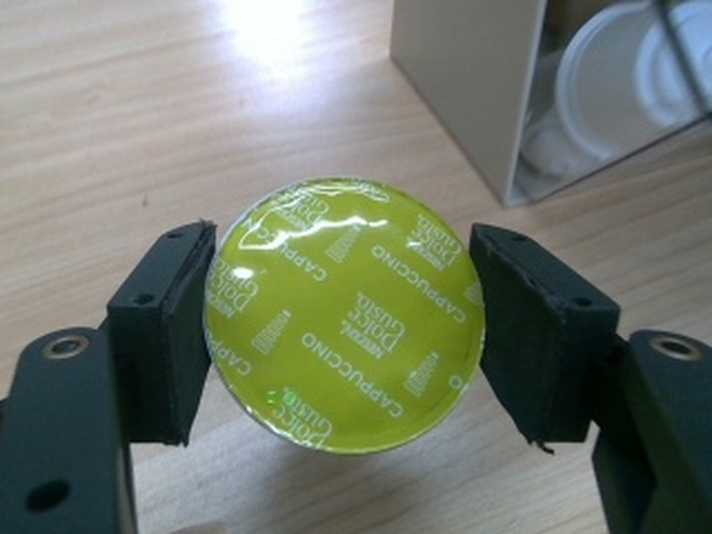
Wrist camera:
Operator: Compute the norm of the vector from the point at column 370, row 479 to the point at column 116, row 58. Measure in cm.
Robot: That's roughly 26.9 cm.
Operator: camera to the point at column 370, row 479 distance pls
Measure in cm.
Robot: Looks like 14.7 cm.
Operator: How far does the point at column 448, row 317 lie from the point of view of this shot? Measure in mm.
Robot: Depth: 84 mm.
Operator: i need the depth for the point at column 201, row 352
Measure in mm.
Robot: It's roughly 82 mm from the lens.
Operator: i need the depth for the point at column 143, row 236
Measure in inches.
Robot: I'd say 7.8 in.
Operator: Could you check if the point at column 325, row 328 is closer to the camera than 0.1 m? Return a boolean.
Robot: true
